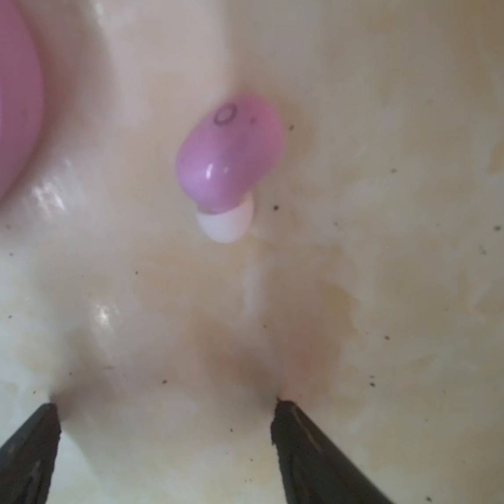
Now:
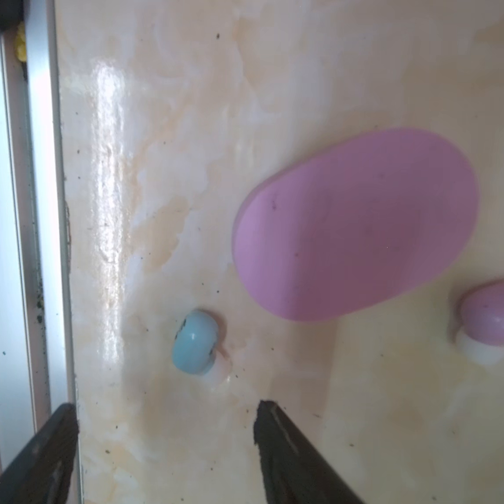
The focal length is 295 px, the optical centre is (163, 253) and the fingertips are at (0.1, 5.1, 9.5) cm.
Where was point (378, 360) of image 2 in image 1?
[135, 279]
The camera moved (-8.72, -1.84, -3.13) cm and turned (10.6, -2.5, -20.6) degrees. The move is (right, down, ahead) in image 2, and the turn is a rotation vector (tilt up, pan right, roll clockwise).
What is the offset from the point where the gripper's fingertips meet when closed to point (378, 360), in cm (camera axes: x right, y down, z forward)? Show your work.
Same point in image 1: (135, 279)
Lens distortion: small
Without the rotation = (135, 279) rotated by (-10.6, 2.5, 20.6) degrees = (130, 324)
Disparity in x = 130 - 378 = -248 px
Pixels from centre = 130 - 163 = -33 px
Depth = (focal length * move right - pixels from centre * move ahead) / disparity = (295 * (-8.72) - (-33) * (-3.13)) / (-248) = (-2572.4 - 103.29) / (-248) = -2675.69 / (-248) = 10.8 cm
Right of the camera ~ 7.8 cm
Down from the camera ~ 3.7 cm
From the fingertips = (right, down, depth) - fingertips = (7.8, 3.7, 10.8) - (0.1, 5.1, 9.5) = (7.7, -1.4, 1.3) cm
If I closed now, would that point be between the fingertips? no
